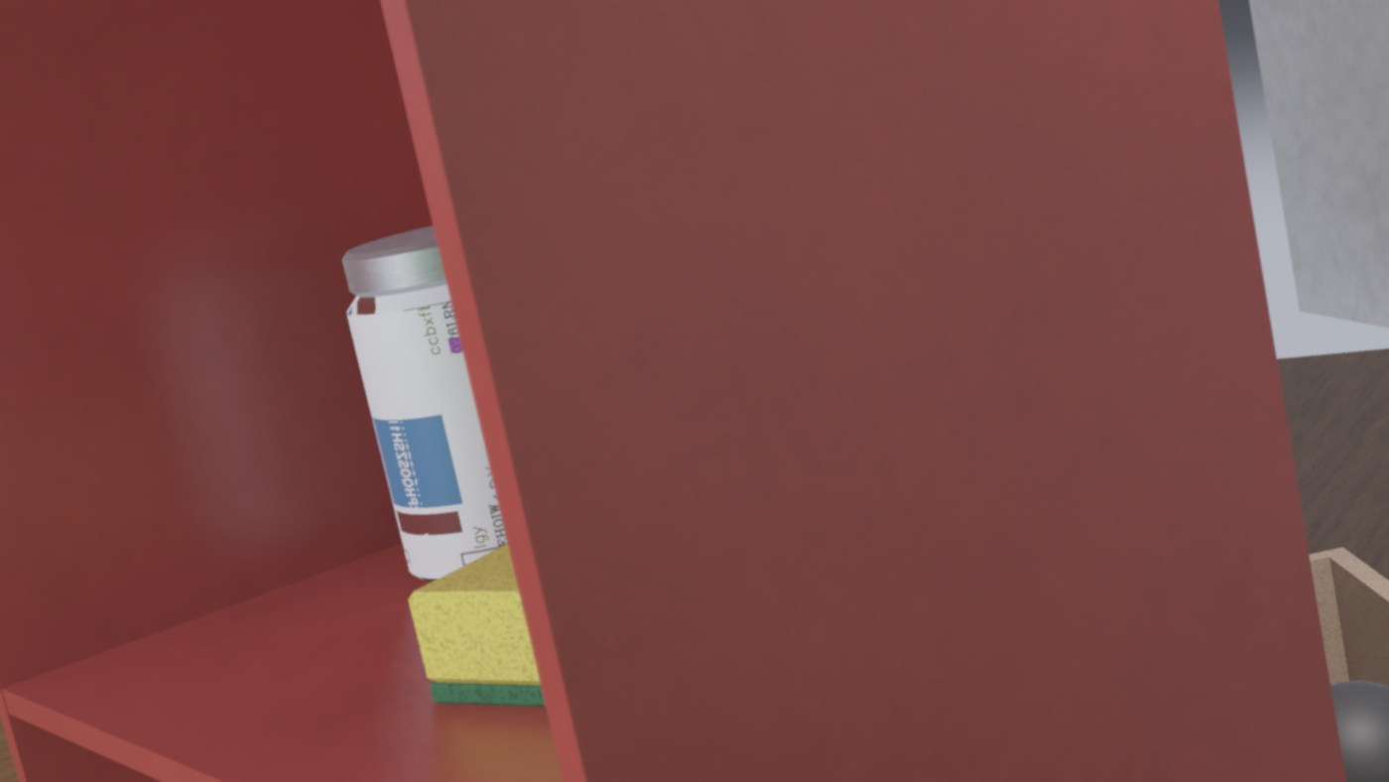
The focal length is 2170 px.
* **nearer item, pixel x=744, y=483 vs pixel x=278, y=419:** pixel x=744, y=483
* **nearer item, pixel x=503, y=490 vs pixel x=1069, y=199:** pixel x=503, y=490
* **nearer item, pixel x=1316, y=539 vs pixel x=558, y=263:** pixel x=558, y=263
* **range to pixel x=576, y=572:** 42.1 centimetres
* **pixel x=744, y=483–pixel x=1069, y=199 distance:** 11.1 centimetres
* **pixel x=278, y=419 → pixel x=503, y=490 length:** 39.5 centimetres
